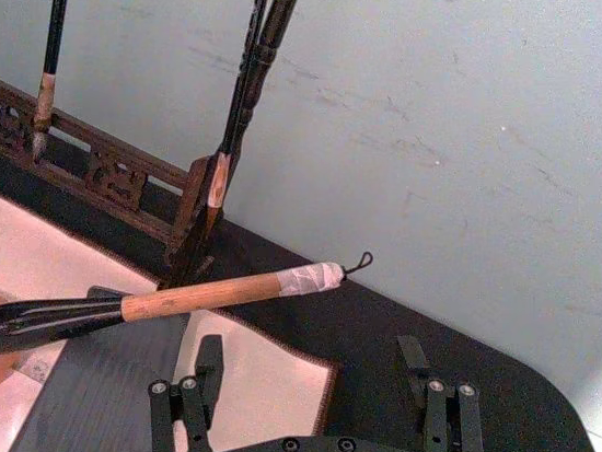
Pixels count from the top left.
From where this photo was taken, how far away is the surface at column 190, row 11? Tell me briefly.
Maybe 41 cm.
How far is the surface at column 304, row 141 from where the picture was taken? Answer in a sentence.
Its depth is about 43 cm.
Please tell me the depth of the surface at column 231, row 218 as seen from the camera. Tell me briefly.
49 cm.
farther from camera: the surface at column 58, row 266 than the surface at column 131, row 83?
Nope
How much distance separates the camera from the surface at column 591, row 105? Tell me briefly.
36 cm or so.
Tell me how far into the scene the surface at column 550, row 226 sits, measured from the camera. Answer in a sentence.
It's 41 cm away.
